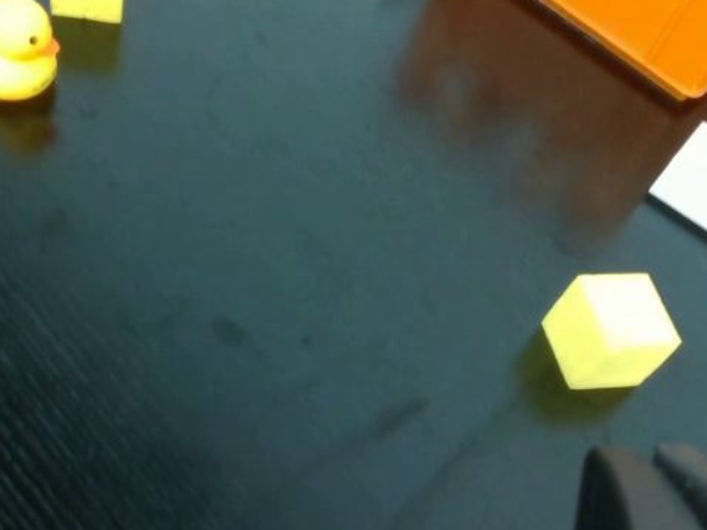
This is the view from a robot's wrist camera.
the yellow cube z-depth = 36.2 cm
the yellow cube real width = 5.0 cm
the yellow rubber duck z distance from camera = 39.3 cm
